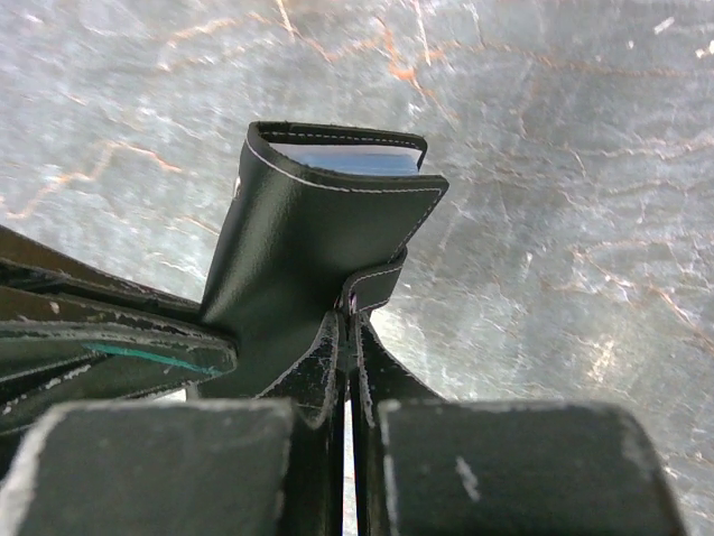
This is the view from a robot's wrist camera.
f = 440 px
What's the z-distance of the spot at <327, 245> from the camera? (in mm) ~124mm.
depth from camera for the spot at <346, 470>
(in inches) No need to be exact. ~4in.
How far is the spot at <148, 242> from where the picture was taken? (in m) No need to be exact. ~0.32m.
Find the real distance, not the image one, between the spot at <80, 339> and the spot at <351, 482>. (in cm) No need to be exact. ~7cm.
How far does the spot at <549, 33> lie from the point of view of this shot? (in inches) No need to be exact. ~8in.
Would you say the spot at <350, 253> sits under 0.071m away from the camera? No.
